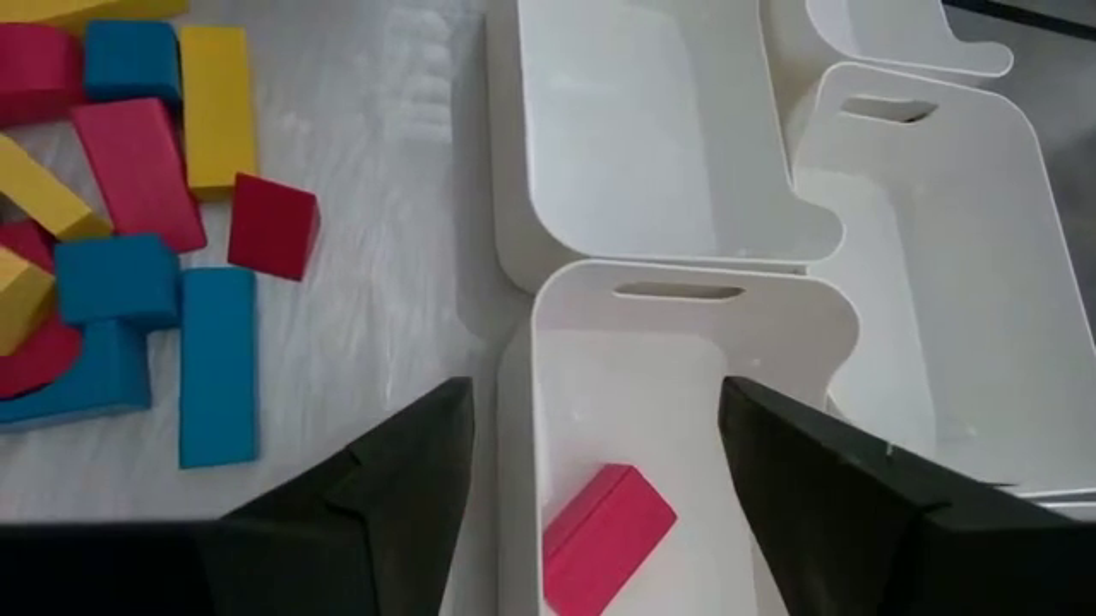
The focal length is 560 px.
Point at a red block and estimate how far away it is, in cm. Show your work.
Pixel: (610, 531)
Endpoints: (561, 512), (634, 572)
Apparent size = √((634 − 561)² + (572 − 512)²) = 94 px
Actual size ≈ 3.7 cm
Depth = focal length × actual size / apparent size = 560 × 3.7 / 94 = 22.0 cm
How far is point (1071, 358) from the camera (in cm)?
26.5
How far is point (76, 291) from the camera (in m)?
0.19
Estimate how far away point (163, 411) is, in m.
0.21
